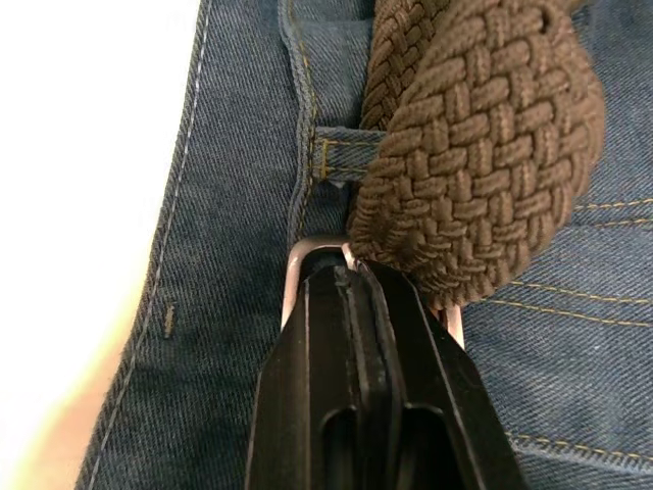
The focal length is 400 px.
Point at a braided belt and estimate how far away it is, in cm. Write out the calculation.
Position in the image: (484, 92)
Edges: (383, 140), (595, 164)
Apparent size = √((595 − 383)² + (164 − 140)²) = 213 px
Real size ≈ 3.4 cm
Distance = focal length × real size ÷ apparent size = 400 × 3.4 ÷ 213 = 6.4 cm
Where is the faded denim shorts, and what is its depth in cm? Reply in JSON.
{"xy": [270, 150], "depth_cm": 10.4}
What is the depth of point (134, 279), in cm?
9.9
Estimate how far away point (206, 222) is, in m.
0.10
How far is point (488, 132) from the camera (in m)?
0.06
